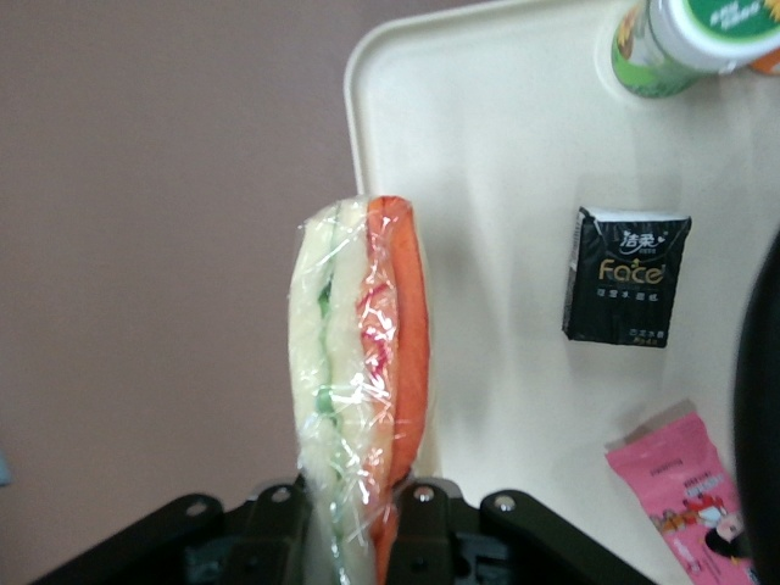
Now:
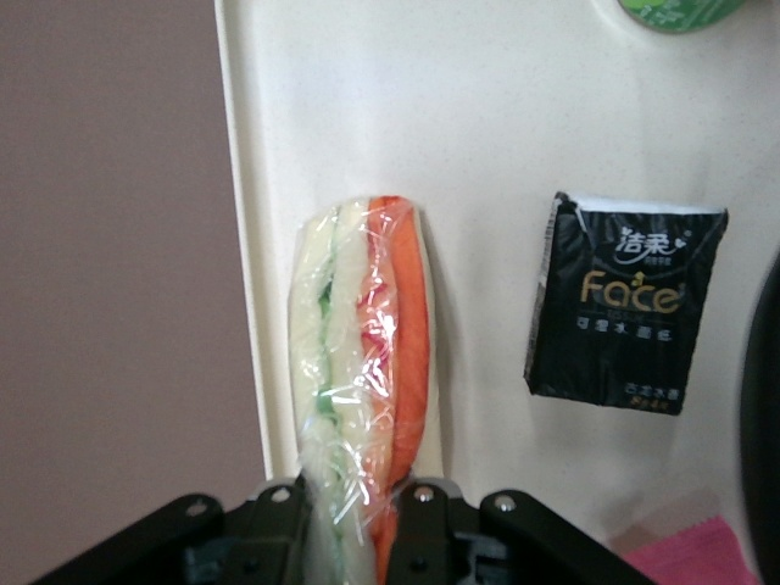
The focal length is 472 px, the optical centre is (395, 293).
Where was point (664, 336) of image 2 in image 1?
[653, 298]
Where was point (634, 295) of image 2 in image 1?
[633, 273]
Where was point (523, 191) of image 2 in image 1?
[557, 206]
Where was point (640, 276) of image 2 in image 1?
[636, 261]
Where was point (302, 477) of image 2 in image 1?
on the gripper
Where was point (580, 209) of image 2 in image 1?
[597, 220]
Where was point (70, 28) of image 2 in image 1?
[234, 108]
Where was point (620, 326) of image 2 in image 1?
[625, 293]
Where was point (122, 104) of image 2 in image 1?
[272, 158]
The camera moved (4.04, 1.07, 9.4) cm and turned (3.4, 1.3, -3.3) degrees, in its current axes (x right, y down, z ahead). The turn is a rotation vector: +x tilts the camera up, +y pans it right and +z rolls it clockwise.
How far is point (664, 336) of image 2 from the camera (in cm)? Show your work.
Match in image 1: (653, 298)
Lens distortion: small
Corrected for the turn = (653, 298) rotated by (-3.4, -1.3, 3.3) degrees = (639, 340)
Shift in x = 639 - 664 = -25 px
Pixels from centre = 639 - 395 = 244 px
Depth = (focal length * move right - pixels from centre * move ahead) / shift = (472 * 4.04 - 244 * 9.4) / (-25) = (1906.88 - 2293.6) / (-25) = -386.72 / (-25) = 15.5 cm
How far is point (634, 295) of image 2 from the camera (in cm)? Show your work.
Match in image 1: (633, 273)
Lens distortion: small
Corrected for the turn = (633, 273) rotated by (-3.4, -1.3, 3.3) degrees = (620, 314)
Shift in y = 314 - 295 = 19 px
Pixels from centre = 314 - 293 = 21 px
Depth = (focal length * move down - pixels from centre * move ahead) / shift = (472 * 1.07 - 21 * 9.4) / 19 = (505.04 - 197.4) / 19 = 307.64 / 19 = 16.2 cm
